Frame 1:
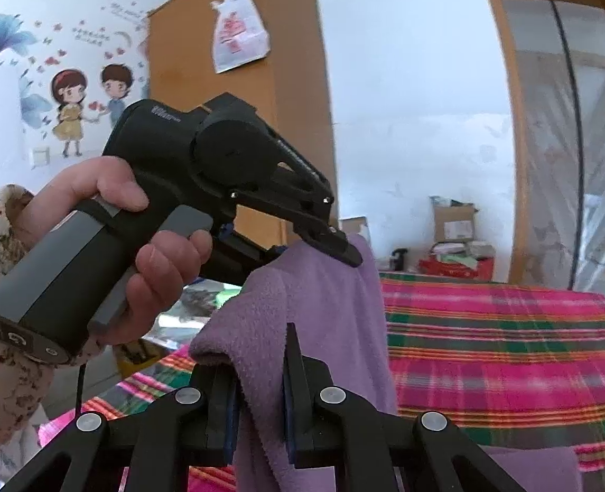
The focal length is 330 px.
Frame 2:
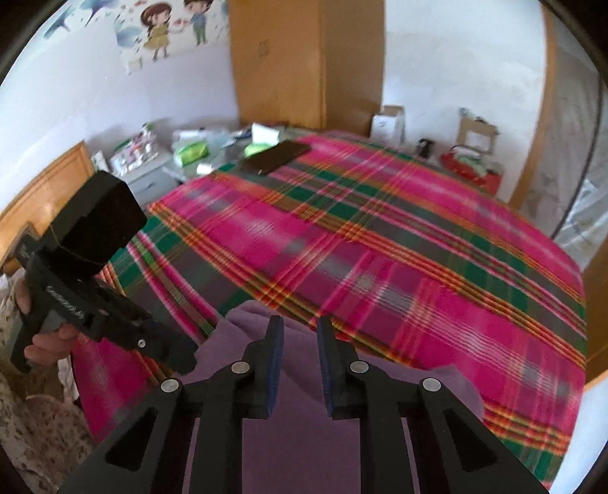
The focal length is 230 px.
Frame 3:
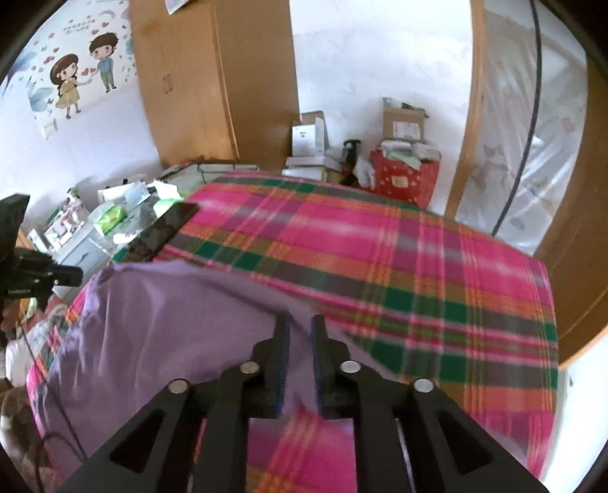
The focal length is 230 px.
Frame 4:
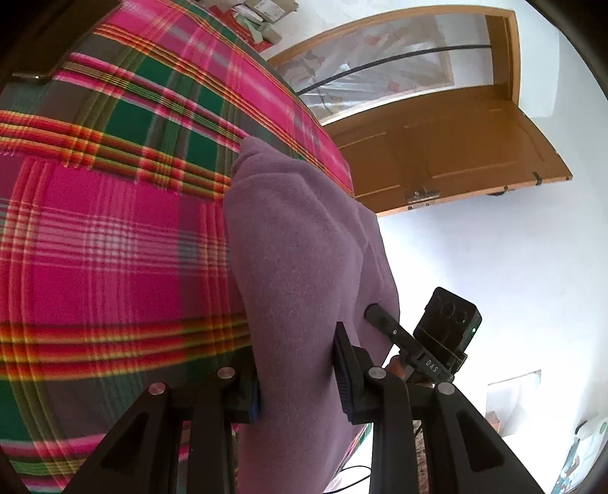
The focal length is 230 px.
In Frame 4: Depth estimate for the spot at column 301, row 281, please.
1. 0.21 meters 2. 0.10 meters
2
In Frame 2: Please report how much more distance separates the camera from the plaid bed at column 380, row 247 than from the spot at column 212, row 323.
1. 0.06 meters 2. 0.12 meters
1
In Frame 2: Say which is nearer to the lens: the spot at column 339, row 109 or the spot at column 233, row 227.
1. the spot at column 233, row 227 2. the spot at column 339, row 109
1
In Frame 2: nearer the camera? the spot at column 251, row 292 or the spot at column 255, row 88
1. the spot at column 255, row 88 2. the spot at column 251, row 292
2
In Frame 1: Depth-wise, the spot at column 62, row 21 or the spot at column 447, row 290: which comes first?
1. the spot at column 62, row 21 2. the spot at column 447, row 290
2
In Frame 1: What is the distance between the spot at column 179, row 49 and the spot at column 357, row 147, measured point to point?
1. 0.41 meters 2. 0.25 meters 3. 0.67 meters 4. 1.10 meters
4
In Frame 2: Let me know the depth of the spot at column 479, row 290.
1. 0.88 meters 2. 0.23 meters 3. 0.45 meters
2
